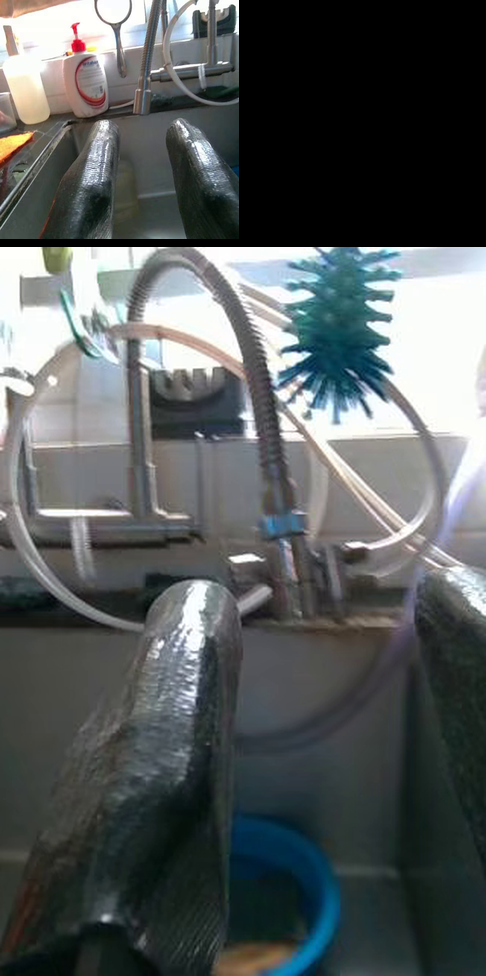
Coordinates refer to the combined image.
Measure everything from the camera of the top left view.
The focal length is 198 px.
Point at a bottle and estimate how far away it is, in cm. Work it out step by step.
Pixel: (126, 189)
Edge pixels: (125, 220), (127, 160)
Apparent size = sqrt((127 - 125)^2 + (220 - 160)^2) = 60 px
Real size ≈ 13.7 cm
Depth = focal length * real size / apparent size = 198 * 13.7 / 60 = 45.2 cm
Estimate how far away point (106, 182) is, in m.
0.061
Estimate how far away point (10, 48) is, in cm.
40.3
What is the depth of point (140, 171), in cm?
47.8
